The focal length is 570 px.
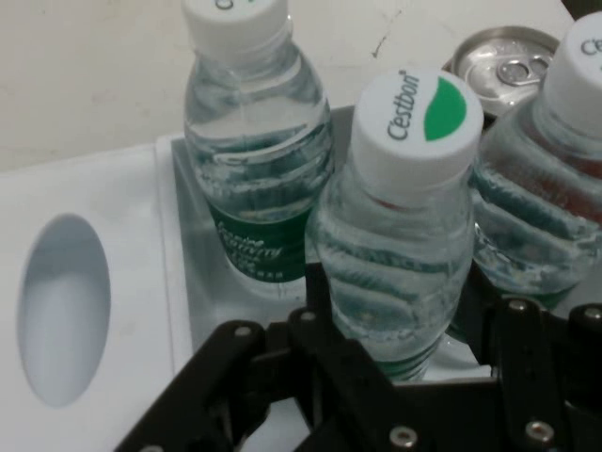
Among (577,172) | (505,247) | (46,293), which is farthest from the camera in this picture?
(46,293)

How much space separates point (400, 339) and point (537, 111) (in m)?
0.082

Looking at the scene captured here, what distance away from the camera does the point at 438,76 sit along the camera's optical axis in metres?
0.141

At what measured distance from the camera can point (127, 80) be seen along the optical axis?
41.7cm

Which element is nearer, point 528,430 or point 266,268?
point 528,430

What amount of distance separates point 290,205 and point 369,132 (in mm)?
98

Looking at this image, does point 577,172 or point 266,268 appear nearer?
point 577,172

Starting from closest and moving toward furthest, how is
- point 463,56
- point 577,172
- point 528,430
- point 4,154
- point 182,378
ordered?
point 528,430, point 182,378, point 577,172, point 463,56, point 4,154

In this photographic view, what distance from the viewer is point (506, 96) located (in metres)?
0.238

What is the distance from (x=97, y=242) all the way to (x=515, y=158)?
188 millimetres

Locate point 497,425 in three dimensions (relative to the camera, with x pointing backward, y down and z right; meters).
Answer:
(-0.107, 0.037, 0.036)

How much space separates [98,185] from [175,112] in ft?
0.456

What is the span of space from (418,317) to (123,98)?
306 millimetres

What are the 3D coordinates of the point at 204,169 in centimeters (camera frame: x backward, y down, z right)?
(-22.0, -2.1, -3.8)

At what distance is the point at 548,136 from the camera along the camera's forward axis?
0.160 meters

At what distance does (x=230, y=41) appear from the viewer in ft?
0.549

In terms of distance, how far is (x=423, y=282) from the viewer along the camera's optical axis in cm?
16.5

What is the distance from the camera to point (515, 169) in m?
0.175

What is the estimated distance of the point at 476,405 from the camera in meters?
0.113

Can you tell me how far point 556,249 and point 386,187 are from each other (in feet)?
0.266

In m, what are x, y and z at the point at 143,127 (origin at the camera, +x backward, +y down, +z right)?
(-0.394, -0.067, -0.109)

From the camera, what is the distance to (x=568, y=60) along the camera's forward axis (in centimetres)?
14.5

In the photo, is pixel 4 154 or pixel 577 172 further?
pixel 4 154
